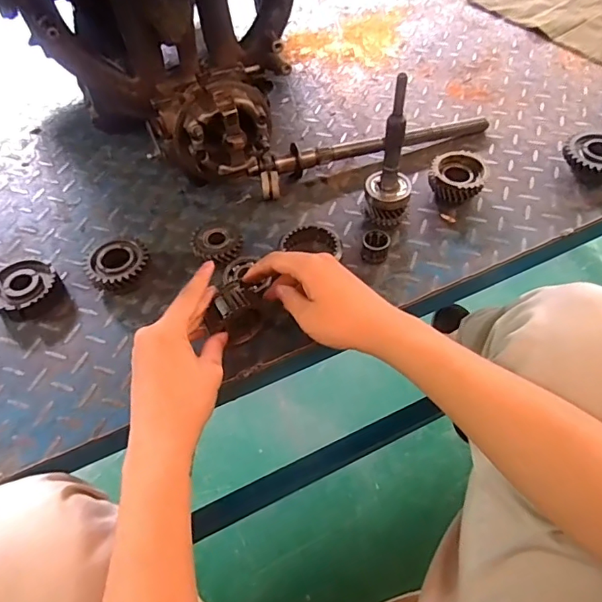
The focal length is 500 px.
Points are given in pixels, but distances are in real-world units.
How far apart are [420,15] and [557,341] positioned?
69.8 centimetres

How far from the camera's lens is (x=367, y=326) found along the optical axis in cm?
40.6

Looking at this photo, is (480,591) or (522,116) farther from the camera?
(522,116)

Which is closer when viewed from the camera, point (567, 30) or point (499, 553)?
point (499, 553)

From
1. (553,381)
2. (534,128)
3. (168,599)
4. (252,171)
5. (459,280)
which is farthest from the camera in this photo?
(534,128)

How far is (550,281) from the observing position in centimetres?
132.0

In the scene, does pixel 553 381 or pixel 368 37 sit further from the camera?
pixel 368 37

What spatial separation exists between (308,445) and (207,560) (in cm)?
30.4

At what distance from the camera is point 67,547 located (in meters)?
0.351

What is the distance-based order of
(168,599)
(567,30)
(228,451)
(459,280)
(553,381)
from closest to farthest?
(168,599), (553,381), (459,280), (567,30), (228,451)

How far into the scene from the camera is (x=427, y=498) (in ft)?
3.415

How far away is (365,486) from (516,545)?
2.298ft

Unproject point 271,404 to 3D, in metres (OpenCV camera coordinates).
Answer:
(-0.072, 0.255, 1.227)

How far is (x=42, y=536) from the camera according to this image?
34.4cm

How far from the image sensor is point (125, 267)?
521 mm

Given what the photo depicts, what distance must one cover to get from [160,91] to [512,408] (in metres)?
0.519

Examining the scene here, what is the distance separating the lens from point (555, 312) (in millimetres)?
422

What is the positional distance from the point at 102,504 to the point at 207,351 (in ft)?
0.474

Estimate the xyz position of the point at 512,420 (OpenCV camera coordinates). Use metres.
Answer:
(0.155, 0.087, 0.362)

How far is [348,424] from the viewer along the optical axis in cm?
113.7

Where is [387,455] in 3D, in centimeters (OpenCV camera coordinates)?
(18.9, 33.9, 108.6)

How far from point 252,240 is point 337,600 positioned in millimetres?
758

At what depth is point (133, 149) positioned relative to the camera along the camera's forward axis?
68.5cm
